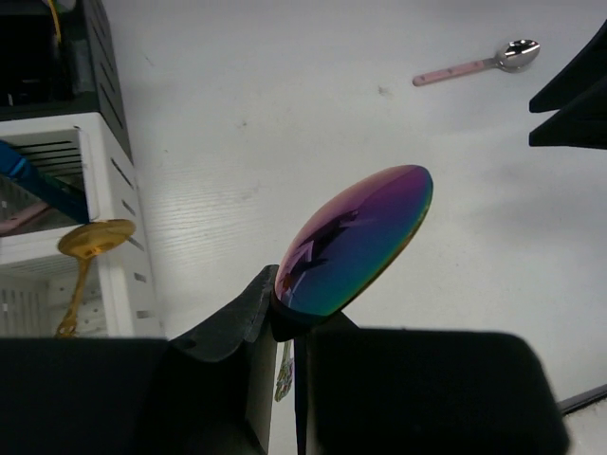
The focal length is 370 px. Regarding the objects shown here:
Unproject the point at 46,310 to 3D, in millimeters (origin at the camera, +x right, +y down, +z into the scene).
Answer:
(-229, 70, 333)

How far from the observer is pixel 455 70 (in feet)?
1.702

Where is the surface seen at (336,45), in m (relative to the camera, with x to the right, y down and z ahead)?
(0.048, -0.250, 0.489)

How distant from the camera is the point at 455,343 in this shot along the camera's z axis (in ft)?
0.110

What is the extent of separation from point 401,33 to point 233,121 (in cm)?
27.7

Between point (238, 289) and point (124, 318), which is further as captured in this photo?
point (238, 289)

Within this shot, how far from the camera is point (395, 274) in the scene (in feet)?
1.453

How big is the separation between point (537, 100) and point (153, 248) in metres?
0.415

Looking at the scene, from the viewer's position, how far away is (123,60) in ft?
1.396

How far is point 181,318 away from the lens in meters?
0.384

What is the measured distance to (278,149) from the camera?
17.45 inches

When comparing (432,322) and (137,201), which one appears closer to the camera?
(137,201)

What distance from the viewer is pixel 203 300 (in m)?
0.392

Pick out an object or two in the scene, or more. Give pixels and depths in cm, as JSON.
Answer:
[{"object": "iridescent purple-blue bowl", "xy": [356, 237], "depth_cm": 10.9}, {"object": "black caddy", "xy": [95, 57], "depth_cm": 29.6}, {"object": "gold spoon", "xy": [95, 237], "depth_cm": 24.8}, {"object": "white caddy", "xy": [114, 190], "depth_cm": 28.7}, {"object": "pink-handled spoon", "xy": [479, 64], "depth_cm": 53.0}]

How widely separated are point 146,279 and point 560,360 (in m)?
0.505

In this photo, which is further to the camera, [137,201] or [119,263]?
[137,201]

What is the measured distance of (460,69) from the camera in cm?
52.1

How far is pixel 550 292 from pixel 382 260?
1.616 ft
